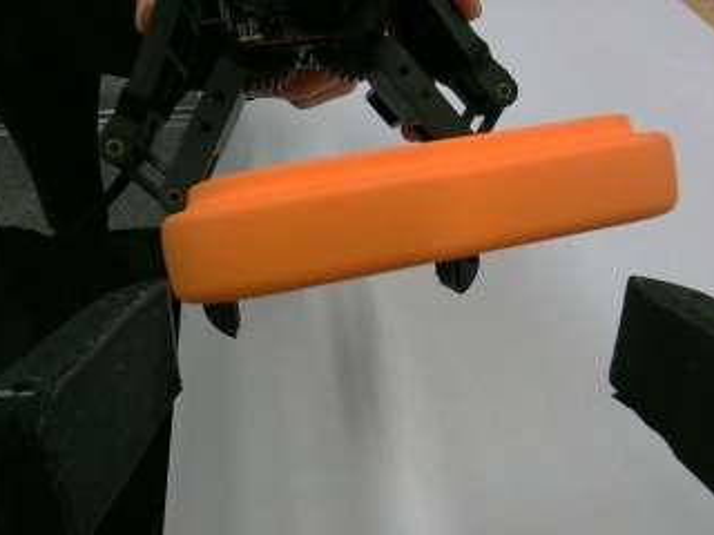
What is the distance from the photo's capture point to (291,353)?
0.240m

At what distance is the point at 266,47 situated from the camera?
0.147m

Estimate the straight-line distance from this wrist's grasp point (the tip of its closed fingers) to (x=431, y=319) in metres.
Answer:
0.150

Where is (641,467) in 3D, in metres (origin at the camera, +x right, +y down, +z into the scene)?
(0.127, 0.089, 0.216)

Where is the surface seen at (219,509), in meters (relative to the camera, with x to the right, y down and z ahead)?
(-0.056, 0.098, 0.195)

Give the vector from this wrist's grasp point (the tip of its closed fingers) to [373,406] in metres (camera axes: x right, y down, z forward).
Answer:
(0.000, 0.059, 0.114)

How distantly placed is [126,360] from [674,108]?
46.4cm

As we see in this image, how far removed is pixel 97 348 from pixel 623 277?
0.953 ft

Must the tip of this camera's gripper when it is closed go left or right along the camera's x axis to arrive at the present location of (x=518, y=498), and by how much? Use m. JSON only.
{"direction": "right", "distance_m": 0.061}

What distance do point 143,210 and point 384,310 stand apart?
3.458 ft

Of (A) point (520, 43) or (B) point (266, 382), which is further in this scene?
(A) point (520, 43)

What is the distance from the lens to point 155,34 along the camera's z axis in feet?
0.452

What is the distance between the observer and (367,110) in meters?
0.369

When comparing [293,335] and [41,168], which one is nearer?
[293,335]

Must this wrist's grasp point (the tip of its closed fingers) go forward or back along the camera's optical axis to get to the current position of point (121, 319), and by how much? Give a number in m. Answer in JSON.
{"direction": "back", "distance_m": 0.040}

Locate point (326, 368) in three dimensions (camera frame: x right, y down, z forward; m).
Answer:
(-0.015, 0.049, 0.236)

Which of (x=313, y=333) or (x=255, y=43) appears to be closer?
(x=255, y=43)

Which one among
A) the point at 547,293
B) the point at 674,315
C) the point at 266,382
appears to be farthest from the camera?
the point at 547,293

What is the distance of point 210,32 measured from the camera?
0.484 ft

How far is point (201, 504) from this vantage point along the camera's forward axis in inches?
7.67

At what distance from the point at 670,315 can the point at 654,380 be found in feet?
0.036

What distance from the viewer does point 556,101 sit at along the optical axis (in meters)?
0.394

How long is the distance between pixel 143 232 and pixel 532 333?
36.6cm

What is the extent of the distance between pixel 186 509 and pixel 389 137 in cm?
26.3

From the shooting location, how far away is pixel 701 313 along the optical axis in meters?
0.072

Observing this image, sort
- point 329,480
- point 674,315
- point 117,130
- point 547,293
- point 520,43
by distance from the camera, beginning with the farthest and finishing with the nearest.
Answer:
1. point 520,43
2. point 547,293
3. point 329,480
4. point 117,130
5. point 674,315

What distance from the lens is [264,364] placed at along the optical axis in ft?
0.772
